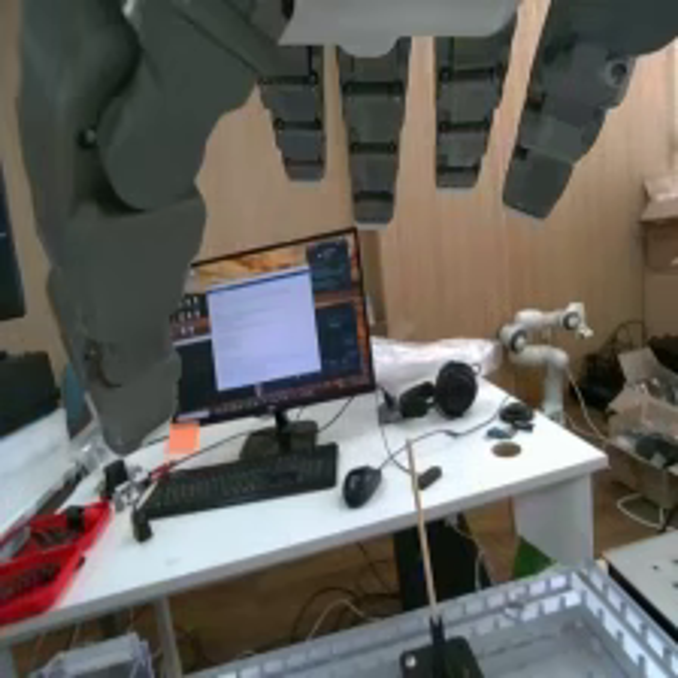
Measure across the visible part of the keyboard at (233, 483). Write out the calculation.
Actual span ≈ 42.3 cm
Endpoints: (151, 498), (335, 465)
Apparent span = sqrt((335 - 151)^2 + (498 - 465)^2) = 187 px
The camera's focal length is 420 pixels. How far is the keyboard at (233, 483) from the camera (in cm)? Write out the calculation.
Depth = focal length * actual span / apparent span = 420 * 42.3 / 187 = 95.0 cm
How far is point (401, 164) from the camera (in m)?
2.45
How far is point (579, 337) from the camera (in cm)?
280.5
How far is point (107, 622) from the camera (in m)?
1.46
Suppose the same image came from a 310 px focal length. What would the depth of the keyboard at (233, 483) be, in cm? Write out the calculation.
Depth = focal length * actual span / apparent span = 310 * 42.3 / 187 = 70.1 cm
